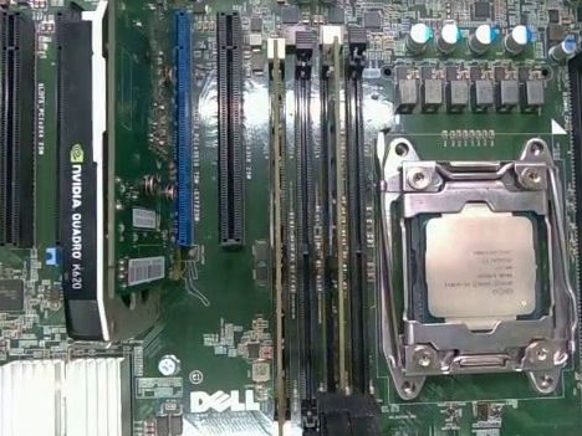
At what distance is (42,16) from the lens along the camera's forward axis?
0.201 m

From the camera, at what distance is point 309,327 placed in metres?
0.190

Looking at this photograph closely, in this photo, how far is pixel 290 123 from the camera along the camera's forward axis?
0.645ft

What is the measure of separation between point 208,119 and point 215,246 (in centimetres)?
5.0

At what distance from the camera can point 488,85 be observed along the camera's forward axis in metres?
0.193

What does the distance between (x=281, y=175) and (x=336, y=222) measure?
0.093ft

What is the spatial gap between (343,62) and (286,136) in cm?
3.7

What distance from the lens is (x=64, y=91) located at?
128 mm

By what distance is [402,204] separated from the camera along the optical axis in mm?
191

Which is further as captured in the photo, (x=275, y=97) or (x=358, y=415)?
(x=275, y=97)

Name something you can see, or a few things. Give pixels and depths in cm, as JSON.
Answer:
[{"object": "processor socket", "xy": [476, 265], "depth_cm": 18.7}, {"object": "motherboard", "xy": [230, 332], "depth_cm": 19.3}]

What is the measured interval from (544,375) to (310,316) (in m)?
0.097

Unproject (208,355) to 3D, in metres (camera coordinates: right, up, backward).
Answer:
(-0.032, -0.054, -0.192)

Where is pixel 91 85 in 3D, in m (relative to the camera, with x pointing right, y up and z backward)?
(-0.051, 0.034, -0.128)

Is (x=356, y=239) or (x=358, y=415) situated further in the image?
(x=356, y=239)

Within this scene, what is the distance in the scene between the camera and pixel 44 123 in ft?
0.649

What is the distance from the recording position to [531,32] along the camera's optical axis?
20.1cm

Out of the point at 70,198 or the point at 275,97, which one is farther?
the point at 275,97
